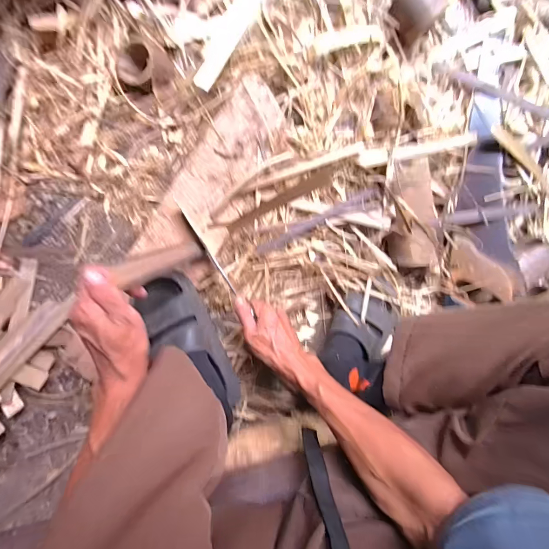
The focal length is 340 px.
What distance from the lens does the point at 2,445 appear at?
60.9 cm

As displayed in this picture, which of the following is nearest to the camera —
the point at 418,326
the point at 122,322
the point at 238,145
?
the point at 122,322

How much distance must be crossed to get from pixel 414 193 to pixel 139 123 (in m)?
0.479

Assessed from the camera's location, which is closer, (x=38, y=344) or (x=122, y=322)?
(x=122, y=322)

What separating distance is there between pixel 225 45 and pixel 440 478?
66.6 cm

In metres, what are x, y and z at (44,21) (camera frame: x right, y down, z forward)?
(-0.384, -0.427, 0.558)

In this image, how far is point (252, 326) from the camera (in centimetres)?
50.4

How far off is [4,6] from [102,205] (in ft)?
1.146

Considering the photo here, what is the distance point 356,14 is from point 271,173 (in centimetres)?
33.5

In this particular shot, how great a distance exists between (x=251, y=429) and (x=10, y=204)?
1.814ft

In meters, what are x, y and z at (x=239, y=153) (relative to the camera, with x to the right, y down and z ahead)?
(-0.055, -0.200, 0.544)

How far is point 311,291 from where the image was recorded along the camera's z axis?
2.099ft

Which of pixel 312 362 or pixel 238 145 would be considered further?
pixel 238 145

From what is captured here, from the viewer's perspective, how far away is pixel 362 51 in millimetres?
529

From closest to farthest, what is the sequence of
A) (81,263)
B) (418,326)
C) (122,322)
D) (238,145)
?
(122,322), (418,326), (238,145), (81,263)

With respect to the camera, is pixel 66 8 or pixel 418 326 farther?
pixel 66 8

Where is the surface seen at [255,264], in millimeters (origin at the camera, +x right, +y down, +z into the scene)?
(-30, -19, 572)

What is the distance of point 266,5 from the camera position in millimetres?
559

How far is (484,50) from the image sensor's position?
1.816ft

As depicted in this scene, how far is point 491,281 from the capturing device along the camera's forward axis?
57.2 centimetres

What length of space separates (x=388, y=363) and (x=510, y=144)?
0.433m

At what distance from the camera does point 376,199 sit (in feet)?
1.816

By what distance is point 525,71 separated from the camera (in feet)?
1.864
